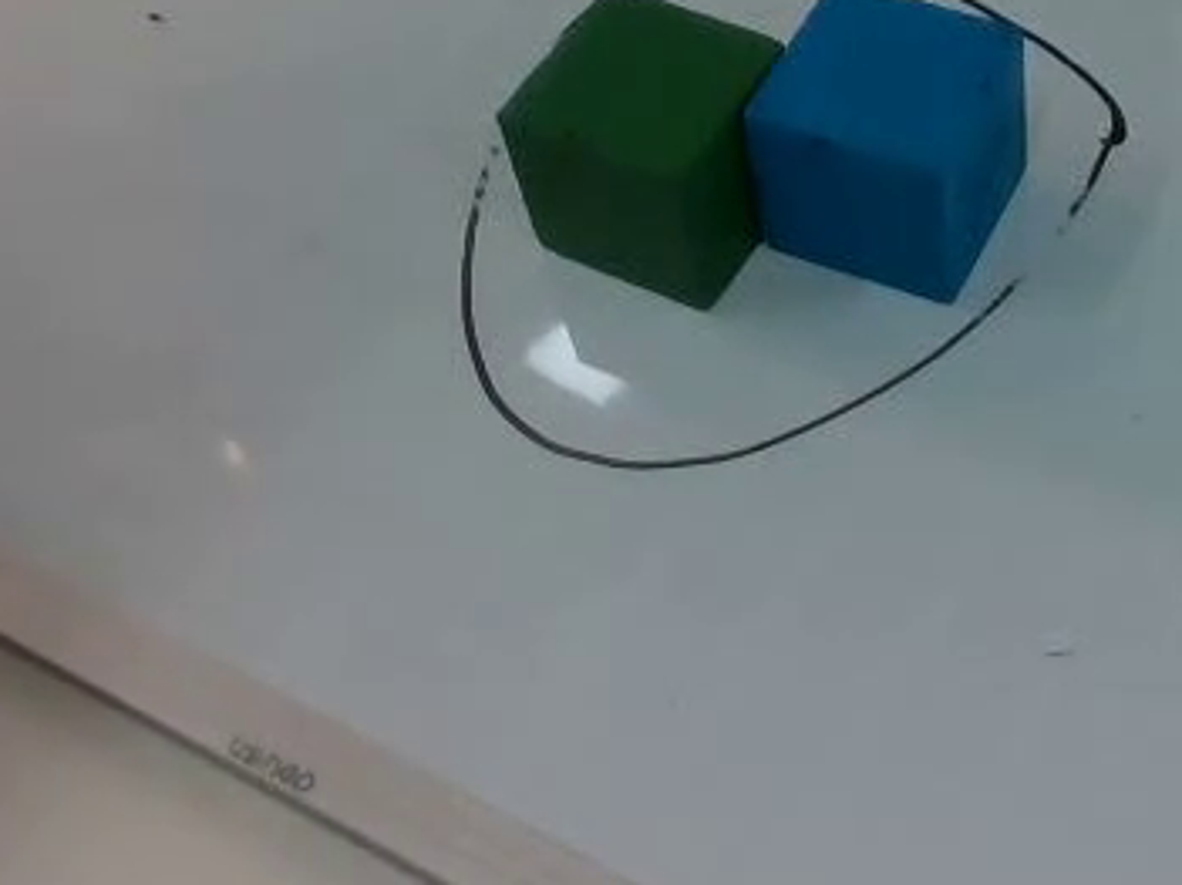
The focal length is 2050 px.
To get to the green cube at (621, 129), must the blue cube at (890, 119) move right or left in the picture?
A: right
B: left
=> B: left
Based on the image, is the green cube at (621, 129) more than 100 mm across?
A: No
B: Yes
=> A: No
